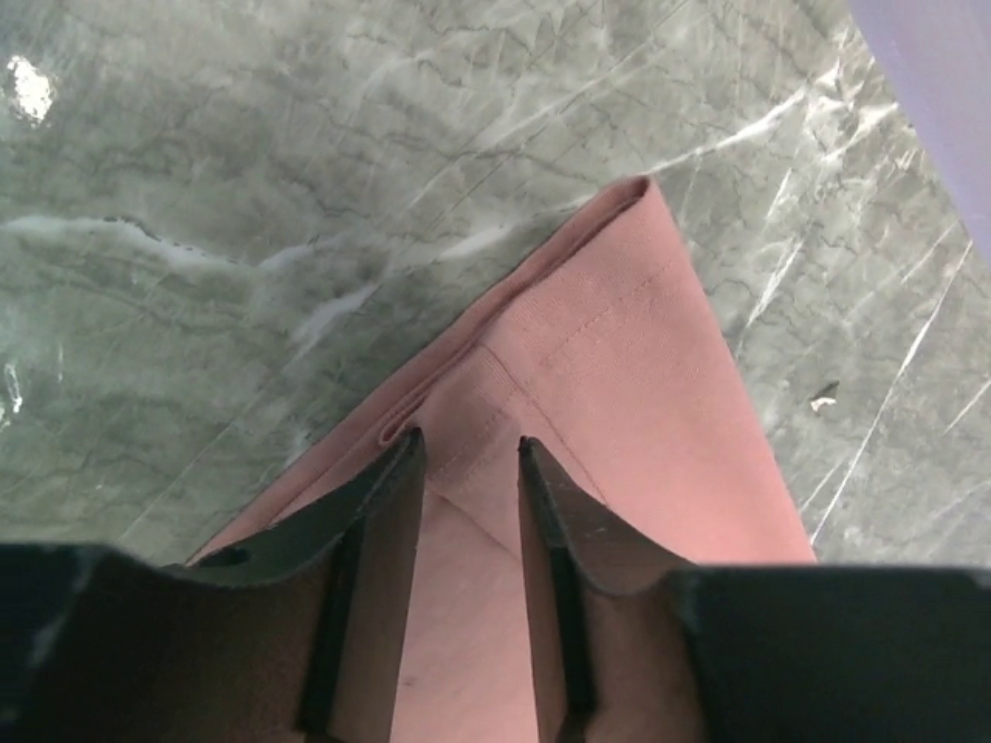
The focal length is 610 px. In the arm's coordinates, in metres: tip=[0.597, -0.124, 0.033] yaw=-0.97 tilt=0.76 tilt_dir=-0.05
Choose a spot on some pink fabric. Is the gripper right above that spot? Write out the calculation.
Pink fabric: at (620, 356)
Spot straight below the gripper: (448, 430)
Gap right in the image: about 0.053 m
Gap up in the image: about 0.014 m
Image right, in the arm's axes = (cos(yaw), sin(yaw)) = (cos(-0.97), sin(-0.97)) = (0.565, -0.825)
Image up, in the arm's axes = (-sin(yaw), cos(yaw)) = (0.825, 0.565)
Move = gap right * image right + gap up * image up = 0.053 * (0.565, -0.825) + 0.014 * (0.825, 0.565) = (0.041, -0.036) m
New position = tip + move = (0.597, -0.124) + (0.041, -0.036) = (0.638, -0.160) m
Distance to move = sqrt(0.041^2 + (-0.036)^2) = 0.055 m
Lined up (within 0.02 m)? 0.055 >= 0.02, so no
